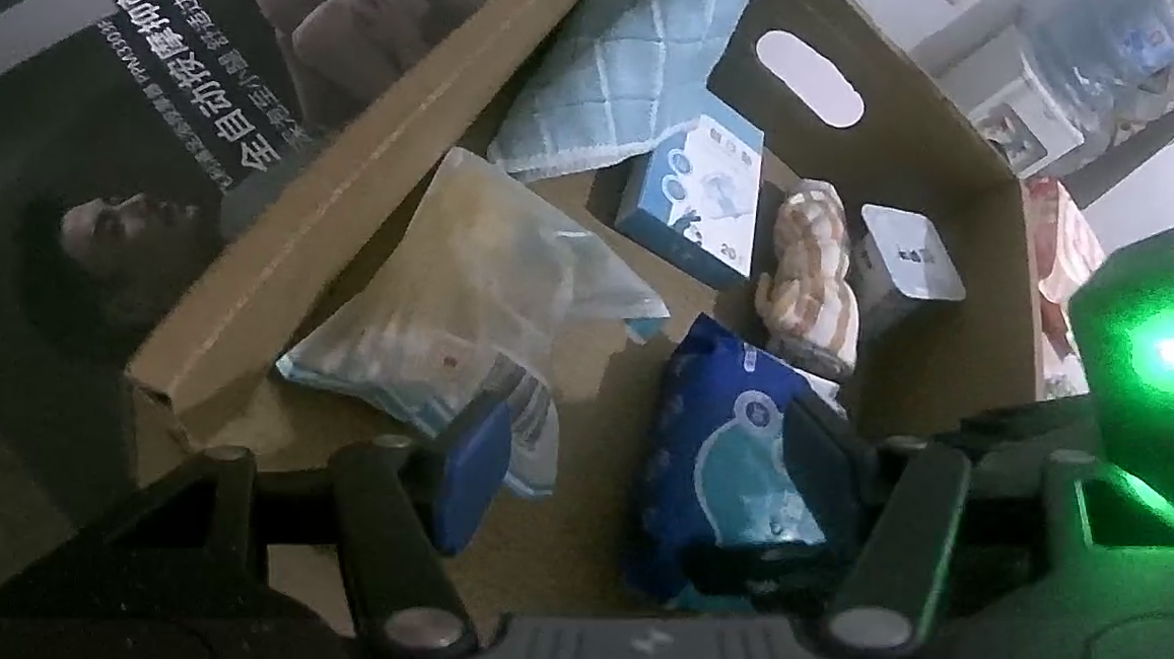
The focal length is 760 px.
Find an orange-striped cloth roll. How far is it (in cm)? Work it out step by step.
Position in the image: (809, 271)
Edges: (756, 290), (848, 279)
Size in pixels = √((848 - 756)² + (290 - 279)²) = 93 px
Physical size ≈ 4.7 cm
Depth = focal length × physical size / size in pixels = 760 × 4.7 / 93 = 38.4 cm
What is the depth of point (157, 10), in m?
0.316
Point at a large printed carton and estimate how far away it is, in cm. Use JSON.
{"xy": [133, 26], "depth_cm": 30.4}
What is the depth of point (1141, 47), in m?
1.398
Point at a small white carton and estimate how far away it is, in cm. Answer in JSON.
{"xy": [910, 266], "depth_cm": 39.2}
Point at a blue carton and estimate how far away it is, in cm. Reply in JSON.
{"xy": [701, 200], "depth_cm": 37.3}
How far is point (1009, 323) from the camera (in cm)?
35.6
